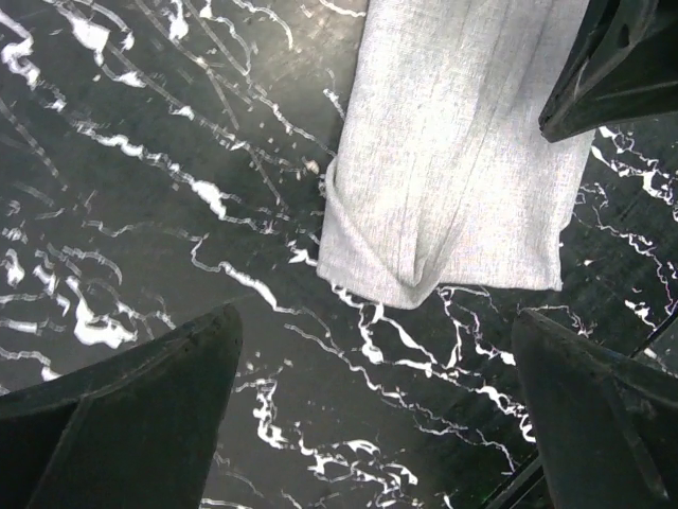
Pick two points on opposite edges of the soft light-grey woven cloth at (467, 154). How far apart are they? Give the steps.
Actual span ≈ 17.1 cm
Endpoints: (338, 154), (587, 154)
Apparent span = 587 − 338 = 249 px
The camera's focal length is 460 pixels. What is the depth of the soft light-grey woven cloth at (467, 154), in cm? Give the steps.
Distance from the camera = focal length × actual span / apparent span = 460 × 17.1 / 249 = 31.6 cm
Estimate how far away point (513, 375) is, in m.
0.378
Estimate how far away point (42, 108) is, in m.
0.266
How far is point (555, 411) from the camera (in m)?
0.113
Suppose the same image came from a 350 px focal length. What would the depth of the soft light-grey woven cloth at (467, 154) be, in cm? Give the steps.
Distance from the camera = focal length × actual span / apparent span = 350 × 17.1 / 249 = 24.0 cm
